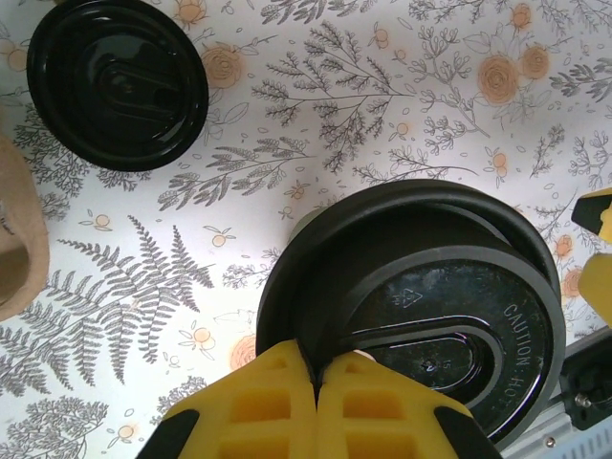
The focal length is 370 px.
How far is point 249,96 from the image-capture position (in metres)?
0.25

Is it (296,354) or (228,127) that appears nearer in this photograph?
(296,354)

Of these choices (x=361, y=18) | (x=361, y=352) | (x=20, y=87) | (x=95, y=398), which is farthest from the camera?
(x=361, y=18)

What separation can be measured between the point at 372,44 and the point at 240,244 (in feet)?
0.57

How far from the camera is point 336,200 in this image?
276 millimetres

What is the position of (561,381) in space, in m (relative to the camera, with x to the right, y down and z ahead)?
(0.239, 0.143, 0.349)

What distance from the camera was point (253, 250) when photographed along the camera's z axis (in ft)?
0.86

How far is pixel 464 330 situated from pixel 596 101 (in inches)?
13.98

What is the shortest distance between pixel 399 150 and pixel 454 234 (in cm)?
21.4

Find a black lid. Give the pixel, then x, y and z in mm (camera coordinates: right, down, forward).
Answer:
(421,316), at (28, 21, 92)

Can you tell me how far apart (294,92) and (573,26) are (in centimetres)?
25.8

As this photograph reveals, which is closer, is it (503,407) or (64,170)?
(503,407)

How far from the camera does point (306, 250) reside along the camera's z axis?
8.9cm

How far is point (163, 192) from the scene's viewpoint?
0.24m

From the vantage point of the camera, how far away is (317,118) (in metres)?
0.27

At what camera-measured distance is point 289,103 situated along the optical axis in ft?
0.85

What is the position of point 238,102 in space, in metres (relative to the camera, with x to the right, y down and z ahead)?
(-0.048, -0.086, 0.251)

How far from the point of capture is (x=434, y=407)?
6.4 cm
